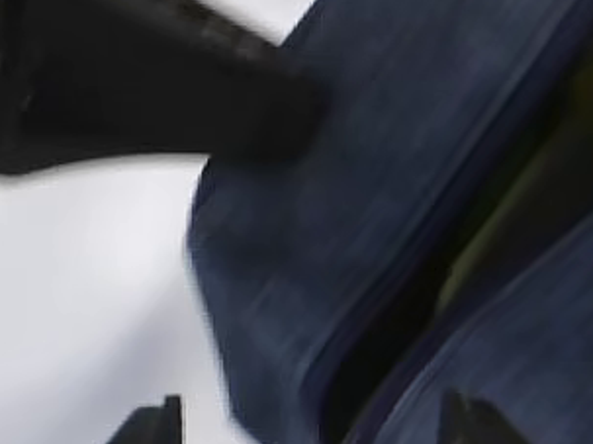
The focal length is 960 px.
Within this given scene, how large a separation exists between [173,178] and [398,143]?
9.93 inches

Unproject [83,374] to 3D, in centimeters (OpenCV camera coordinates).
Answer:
(-9.2, 6.6, 41.3)

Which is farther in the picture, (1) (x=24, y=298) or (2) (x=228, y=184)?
(1) (x=24, y=298)

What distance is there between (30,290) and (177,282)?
69 mm

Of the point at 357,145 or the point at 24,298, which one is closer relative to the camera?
the point at 357,145

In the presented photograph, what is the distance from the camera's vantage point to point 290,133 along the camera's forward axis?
0.687 ft

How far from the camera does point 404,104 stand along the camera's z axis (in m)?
0.198

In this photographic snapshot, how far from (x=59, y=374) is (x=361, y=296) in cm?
24.8

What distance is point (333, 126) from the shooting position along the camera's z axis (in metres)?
0.209

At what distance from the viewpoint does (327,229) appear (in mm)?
208

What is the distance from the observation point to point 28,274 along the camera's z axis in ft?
1.432

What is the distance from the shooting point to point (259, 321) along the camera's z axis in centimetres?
21.6

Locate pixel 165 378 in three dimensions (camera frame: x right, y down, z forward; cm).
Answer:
(-5.5, 6.6, 40.4)

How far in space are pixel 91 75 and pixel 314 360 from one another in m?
0.075

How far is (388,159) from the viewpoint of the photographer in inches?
7.86

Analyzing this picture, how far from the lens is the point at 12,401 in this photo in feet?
1.362

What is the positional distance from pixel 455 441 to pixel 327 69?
0.121 metres

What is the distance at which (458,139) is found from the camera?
19.0cm

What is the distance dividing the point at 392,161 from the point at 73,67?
0.220 ft

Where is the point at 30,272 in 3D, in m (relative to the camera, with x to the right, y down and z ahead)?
(-0.120, 0.023, 0.437)
